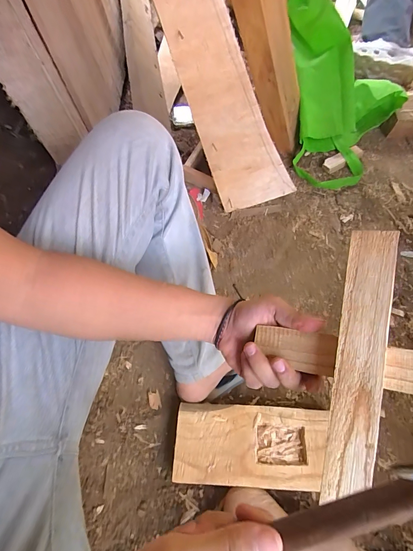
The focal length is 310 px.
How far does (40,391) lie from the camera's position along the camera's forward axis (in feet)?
1.10

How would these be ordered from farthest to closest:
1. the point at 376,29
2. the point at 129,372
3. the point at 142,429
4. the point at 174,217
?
1. the point at 376,29
2. the point at 129,372
3. the point at 142,429
4. the point at 174,217

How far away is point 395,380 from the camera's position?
0.827ft

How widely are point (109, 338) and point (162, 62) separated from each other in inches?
42.70

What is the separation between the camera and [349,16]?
56.26 inches

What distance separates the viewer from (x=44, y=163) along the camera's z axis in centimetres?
91.3

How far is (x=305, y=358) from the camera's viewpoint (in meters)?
0.29

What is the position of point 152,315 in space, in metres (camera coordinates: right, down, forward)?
(-0.056, 0.042, 0.338)

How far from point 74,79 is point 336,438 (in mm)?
790

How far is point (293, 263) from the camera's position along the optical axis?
72.5cm

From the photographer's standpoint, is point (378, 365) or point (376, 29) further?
point (376, 29)

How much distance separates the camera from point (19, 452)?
30.7 cm

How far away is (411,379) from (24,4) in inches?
30.61

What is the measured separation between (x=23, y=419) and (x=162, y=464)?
30.2 cm

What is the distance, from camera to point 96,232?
0.37 meters

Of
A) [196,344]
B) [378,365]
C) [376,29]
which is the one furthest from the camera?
[376,29]

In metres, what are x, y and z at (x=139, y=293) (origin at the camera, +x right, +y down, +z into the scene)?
(-0.068, 0.018, 0.335)

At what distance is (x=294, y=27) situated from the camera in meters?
0.90

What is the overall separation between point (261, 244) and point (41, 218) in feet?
1.67

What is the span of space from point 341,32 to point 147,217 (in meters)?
0.92

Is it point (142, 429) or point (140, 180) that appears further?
point (142, 429)

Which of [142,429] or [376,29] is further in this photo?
[376,29]

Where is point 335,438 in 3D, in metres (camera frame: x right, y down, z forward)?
(0.107, 0.132, 0.249)
